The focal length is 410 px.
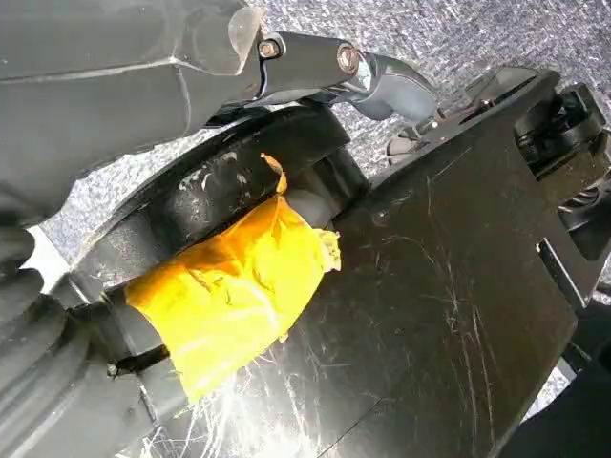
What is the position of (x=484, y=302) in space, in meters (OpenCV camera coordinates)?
(0.063, 0.026, 0.139)

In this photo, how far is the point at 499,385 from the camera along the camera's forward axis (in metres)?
0.134

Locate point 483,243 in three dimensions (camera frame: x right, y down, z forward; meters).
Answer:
(0.064, 0.005, 0.144)

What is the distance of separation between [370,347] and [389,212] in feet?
0.143

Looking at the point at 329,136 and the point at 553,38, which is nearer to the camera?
the point at 329,136

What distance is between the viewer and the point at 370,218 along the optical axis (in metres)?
0.131

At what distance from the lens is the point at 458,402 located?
12.8 cm

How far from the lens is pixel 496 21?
34.7cm

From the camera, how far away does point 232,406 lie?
0.374ft

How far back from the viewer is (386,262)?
0.425ft

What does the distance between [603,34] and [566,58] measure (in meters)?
0.029

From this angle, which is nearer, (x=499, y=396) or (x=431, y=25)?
(x=499, y=396)

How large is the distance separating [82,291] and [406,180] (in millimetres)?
112

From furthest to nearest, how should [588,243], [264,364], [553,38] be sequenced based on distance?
[553,38]
[588,243]
[264,364]

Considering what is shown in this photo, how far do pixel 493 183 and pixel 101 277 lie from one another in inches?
5.53

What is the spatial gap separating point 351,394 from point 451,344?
3.8cm

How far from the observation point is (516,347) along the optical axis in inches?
5.50

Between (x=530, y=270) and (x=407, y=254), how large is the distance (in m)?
0.055

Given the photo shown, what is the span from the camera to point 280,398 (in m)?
0.116

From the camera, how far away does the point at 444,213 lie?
0.463 feet

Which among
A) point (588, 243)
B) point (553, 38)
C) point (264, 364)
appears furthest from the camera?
point (553, 38)

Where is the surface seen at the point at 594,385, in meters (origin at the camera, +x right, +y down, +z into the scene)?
(0.151, 0.083, 0.204)
